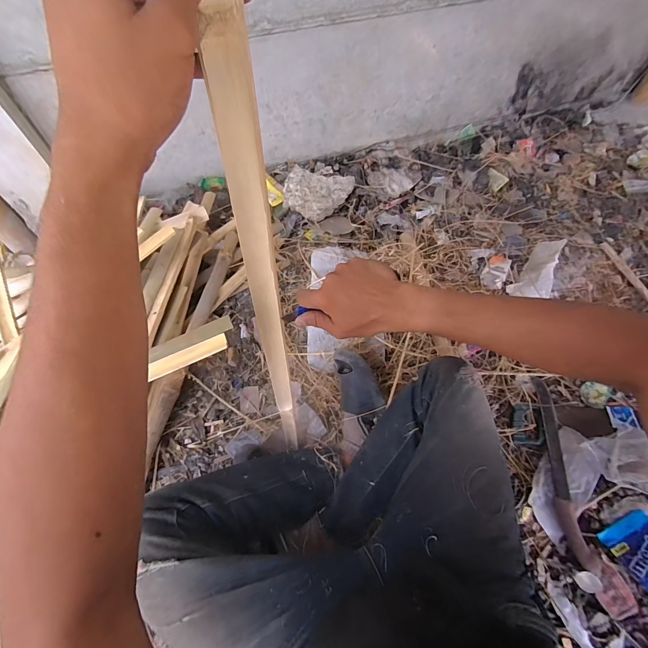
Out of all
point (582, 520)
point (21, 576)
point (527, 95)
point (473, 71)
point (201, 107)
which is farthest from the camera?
point (527, 95)

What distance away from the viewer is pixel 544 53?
3.826 feet

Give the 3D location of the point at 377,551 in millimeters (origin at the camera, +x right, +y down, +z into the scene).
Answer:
(80, 345, 515)

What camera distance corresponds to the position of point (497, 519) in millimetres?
524

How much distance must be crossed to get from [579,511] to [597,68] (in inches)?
59.99

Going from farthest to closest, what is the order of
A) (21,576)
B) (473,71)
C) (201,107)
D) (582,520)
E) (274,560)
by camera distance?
1. (473,71)
2. (201,107)
3. (582,520)
4. (274,560)
5. (21,576)

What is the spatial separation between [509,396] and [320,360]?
48.0 centimetres

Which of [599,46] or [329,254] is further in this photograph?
[599,46]

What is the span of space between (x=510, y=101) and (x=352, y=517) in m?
1.514

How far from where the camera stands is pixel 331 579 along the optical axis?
0.495 meters

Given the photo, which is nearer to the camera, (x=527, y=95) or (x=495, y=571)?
(x=495, y=571)

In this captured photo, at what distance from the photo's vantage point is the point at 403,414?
0.692 meters

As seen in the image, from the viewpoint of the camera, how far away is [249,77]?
0.772 ft

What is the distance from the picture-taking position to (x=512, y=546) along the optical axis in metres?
0.506

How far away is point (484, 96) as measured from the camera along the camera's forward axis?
1.247 m

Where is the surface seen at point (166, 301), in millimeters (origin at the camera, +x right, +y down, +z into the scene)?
(-396, -56, 856)

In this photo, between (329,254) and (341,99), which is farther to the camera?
(341,99)

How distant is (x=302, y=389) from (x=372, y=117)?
3.157ft

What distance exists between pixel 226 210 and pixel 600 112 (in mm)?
1603

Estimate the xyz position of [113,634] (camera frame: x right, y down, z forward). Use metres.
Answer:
(-0.116, 0.171, 0.187)

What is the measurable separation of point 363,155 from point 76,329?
4.187 ft

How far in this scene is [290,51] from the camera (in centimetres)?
95.2

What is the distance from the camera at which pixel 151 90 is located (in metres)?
0.175
